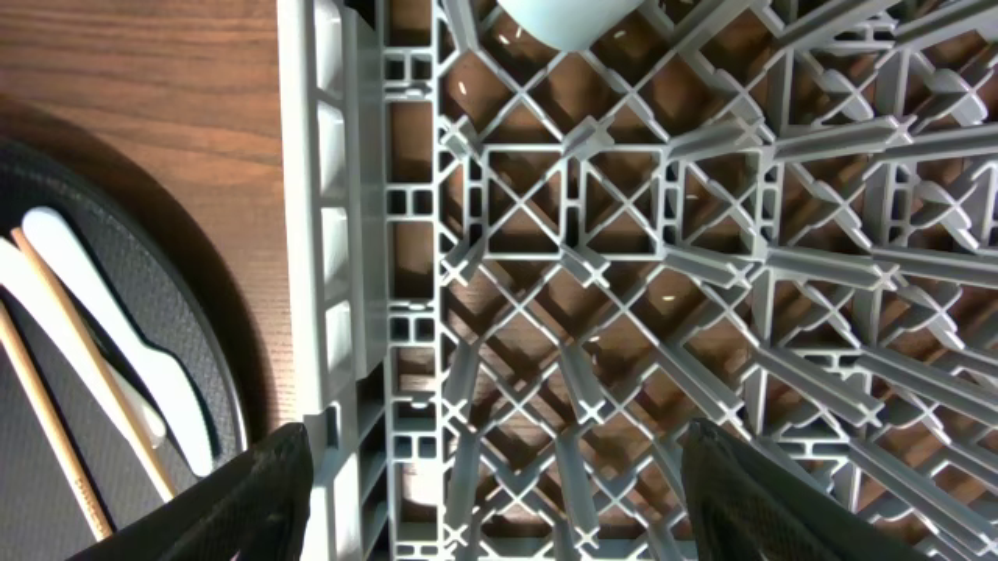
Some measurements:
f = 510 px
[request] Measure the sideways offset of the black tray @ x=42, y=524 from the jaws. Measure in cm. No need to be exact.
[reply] Left: 28 centimetres.
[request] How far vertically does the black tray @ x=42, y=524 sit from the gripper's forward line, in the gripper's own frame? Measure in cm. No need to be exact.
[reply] Down: 19 centimetres.
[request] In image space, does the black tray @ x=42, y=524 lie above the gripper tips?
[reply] No.
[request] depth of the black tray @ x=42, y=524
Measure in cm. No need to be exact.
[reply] ~31 centimetres.
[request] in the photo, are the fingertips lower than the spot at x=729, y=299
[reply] Yes.
